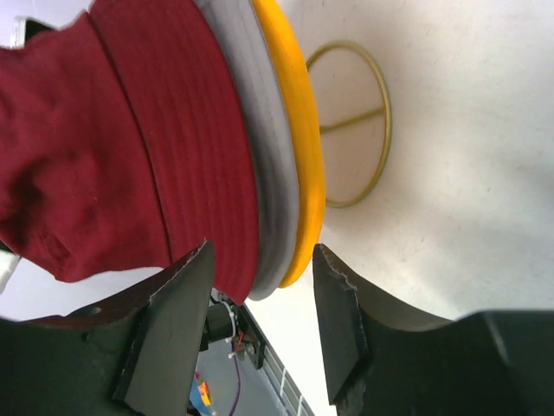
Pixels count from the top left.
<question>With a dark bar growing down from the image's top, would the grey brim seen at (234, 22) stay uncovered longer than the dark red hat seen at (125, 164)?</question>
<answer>no</answer>
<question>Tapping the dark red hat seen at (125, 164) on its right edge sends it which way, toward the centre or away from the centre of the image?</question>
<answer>away from the centre</answer>
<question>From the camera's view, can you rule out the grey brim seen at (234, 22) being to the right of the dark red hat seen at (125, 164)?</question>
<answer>no</answer>
